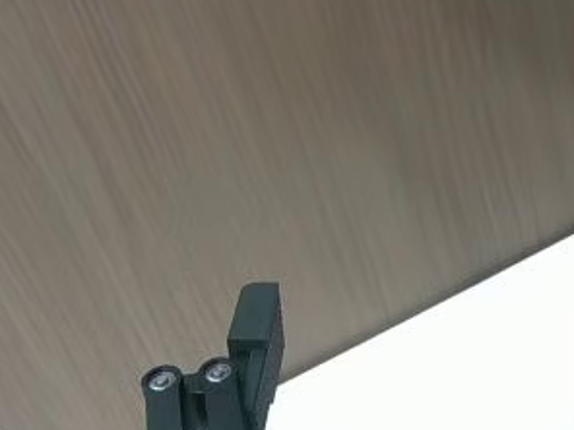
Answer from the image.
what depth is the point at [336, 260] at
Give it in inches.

16.6 inches.

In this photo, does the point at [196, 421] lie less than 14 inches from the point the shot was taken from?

Yep.

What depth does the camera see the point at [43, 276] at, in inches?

15.0 inches.

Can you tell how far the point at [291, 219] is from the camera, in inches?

16.0 inches.

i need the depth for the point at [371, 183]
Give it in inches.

16.2 inches.

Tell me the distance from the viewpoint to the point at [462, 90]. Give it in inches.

15.9 inches.

